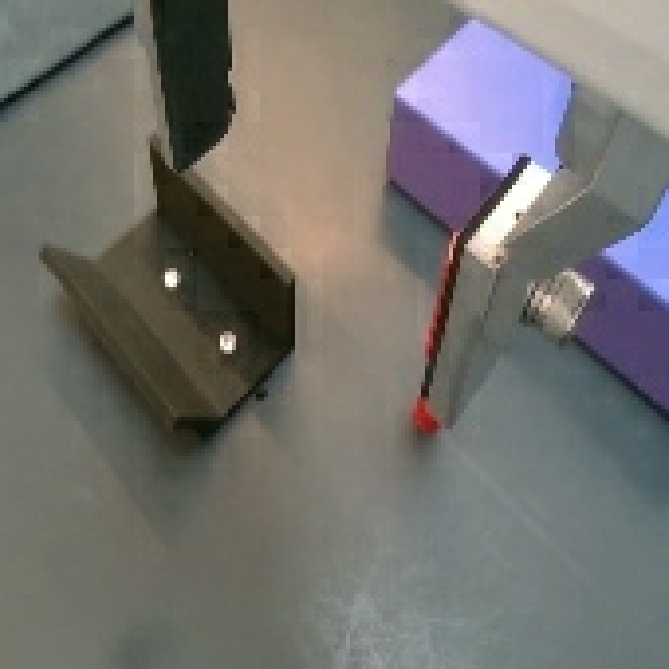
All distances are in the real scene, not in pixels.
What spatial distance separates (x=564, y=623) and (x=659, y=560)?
5.8 centimetres

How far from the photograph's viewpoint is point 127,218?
1.298ft

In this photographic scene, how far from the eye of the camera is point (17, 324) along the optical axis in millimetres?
352

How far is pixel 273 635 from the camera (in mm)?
283

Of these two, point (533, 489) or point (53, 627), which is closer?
point (53, 627)

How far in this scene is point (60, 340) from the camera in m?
0.35

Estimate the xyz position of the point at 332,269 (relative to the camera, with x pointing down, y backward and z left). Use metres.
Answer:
(-0.030, -0.387, 0.002)

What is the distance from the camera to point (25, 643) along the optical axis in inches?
10.67

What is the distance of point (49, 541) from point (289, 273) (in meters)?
0.16

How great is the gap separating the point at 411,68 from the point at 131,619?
1.178 ft

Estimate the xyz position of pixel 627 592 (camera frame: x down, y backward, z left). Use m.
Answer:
(0.094, -0.306, -0.142)

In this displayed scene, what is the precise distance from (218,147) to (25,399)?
7.30 inches

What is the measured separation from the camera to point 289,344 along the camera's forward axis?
34.9 centimetres

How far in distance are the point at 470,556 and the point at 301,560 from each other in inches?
3.31

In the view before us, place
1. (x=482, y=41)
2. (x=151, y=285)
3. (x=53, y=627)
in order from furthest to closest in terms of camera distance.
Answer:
(x=482, y=41) > (x=151, y=285) > (x=53, y=627)

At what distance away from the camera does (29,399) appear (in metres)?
0.33

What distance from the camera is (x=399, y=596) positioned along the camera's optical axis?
29.6cm

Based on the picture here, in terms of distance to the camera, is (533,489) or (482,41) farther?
(482,41)

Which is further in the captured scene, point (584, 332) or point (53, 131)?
point (53, 131)

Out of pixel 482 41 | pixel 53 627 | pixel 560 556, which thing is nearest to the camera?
pixel 53 627

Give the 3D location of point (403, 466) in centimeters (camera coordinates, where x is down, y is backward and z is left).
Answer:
(5.3, -32.8, -3.6)

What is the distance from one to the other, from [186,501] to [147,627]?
0.05m

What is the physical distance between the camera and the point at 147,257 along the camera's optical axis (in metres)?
0.37
